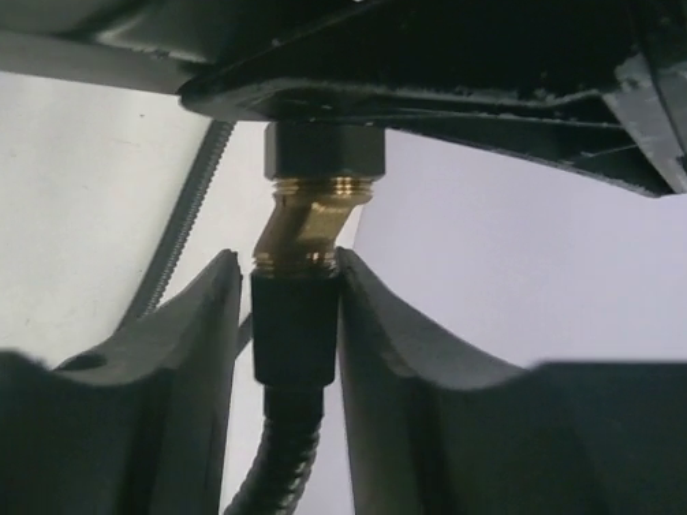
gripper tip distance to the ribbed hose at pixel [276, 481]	0.056 m.
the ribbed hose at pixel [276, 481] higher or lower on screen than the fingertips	Lower.
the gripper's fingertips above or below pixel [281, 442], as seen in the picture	Above.
